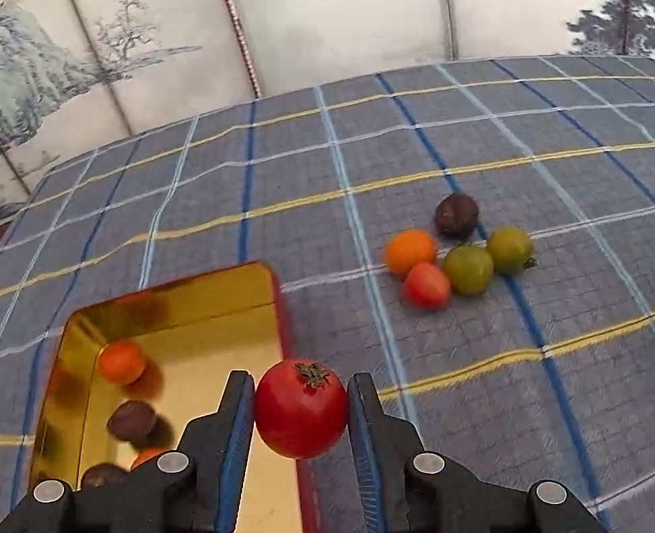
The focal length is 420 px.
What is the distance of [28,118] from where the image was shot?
1025 mm

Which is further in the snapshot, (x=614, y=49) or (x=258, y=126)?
(x=614, y=49)

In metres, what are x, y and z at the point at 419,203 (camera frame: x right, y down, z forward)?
(0.086, -0.058, 0.377)

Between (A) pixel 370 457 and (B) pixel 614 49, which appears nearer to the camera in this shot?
(A) pixel 370 457

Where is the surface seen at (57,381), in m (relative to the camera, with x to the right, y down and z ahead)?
(-0.195, 0.084, 0.246)

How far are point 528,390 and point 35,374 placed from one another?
401 mm

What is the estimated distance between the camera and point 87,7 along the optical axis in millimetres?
830

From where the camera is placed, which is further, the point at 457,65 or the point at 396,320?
the point at 457,65

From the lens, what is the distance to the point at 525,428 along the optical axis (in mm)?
213

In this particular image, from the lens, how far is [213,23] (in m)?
0.83

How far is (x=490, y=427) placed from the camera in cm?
21.9

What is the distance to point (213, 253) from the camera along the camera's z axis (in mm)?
378

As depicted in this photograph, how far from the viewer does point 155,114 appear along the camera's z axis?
106.2 centimetres

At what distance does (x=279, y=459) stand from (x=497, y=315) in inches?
6.92

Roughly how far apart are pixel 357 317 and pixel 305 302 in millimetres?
44

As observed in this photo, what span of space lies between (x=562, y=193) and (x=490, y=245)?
139 millimetres

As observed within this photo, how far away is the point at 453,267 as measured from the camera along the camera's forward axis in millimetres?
282
